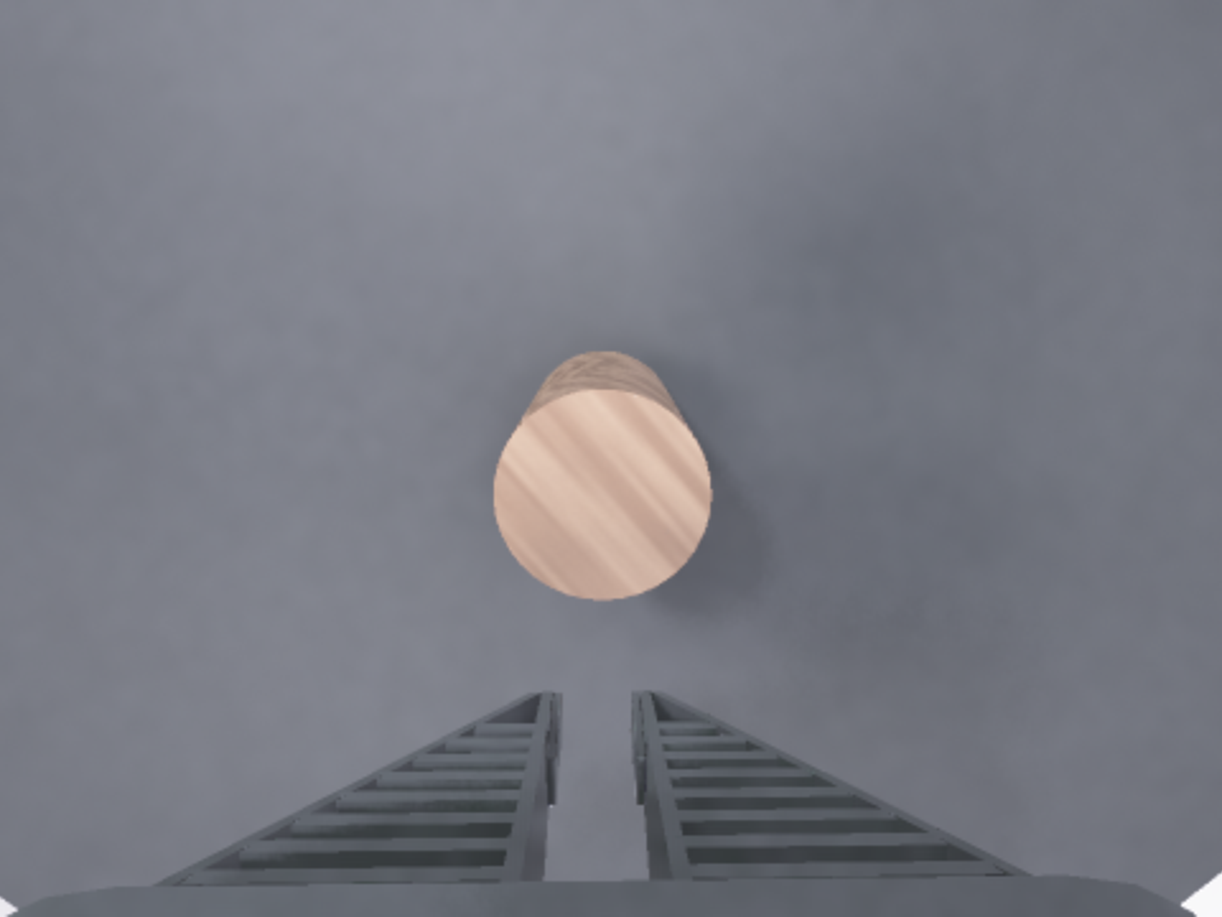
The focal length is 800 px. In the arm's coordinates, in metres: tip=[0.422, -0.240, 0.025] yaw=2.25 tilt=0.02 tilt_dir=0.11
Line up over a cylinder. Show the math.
Cylinder: pixel (602, 480)
Spot straight below the gripper: (599, 517)
Error right in the picture ≈ 0.001 m
Error up in the picture ≈ 0.030 m
Picture right, in the arm's axes = (cos(yaw), sin(yaw)) = (cos(2.25), sin(2.25)) = (-0.628, 0.778)
Picture up, in the arm's axes = (-sin(yaw), cos(yaw)) = (-0.778, -0.628)
Move = error right * picture right + error up * picture up = 0.001 * (-0.628, 0.778) + 0.030 * (-0.778, -0.628) = (-0.024, -0.018) m
Target = tip + move = (0.422, -0.240) + (-0.024, -0.018) = (0.398, -0.258) m
Distance to move = sqrt((-0.024)^2 + (-0.018)^2) = 0.030 m
Lined up to begin with (within 0.02 m)? 0.030 >= 0.02, so no
